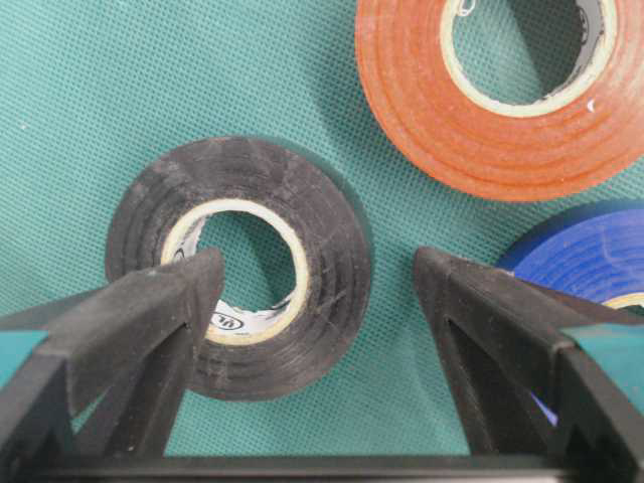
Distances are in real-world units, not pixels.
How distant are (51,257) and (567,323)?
142 mm

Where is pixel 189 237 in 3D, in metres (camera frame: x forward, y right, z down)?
(0.167, -0.032, 0.000)

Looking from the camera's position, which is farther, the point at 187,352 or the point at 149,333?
the point at 187,352

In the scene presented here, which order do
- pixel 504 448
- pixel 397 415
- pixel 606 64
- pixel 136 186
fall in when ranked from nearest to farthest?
pixel 504 448 < pixel 606 64 < pixel 136 186 < pixel 397 415

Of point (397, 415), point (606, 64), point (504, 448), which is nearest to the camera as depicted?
point (504, 448)

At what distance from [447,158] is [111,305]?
0.262 ft

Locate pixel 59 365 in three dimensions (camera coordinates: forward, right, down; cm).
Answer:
(8.9, -3.5, 1.8)

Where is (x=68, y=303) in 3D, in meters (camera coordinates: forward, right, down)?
(0.115, -0.044, 0.012)

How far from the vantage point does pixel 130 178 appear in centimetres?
17.6

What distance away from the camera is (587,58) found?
0.142m

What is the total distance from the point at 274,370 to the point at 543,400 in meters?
0.078

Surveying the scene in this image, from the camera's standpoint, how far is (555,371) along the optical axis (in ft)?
0.312

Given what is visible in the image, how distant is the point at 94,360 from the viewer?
9.5 cm

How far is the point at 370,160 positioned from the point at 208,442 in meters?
0.096

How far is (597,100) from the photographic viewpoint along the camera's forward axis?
5.46 inches

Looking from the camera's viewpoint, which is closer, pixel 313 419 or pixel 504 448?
pixel 504 448

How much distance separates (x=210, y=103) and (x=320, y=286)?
5.7cm

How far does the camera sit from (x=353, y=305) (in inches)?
6.18

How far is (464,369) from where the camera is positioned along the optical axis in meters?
0.140

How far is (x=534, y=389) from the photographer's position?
0.349ft

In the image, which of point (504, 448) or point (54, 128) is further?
point (54, 128)

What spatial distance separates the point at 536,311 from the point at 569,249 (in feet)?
0.140

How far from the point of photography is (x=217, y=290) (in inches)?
6.71
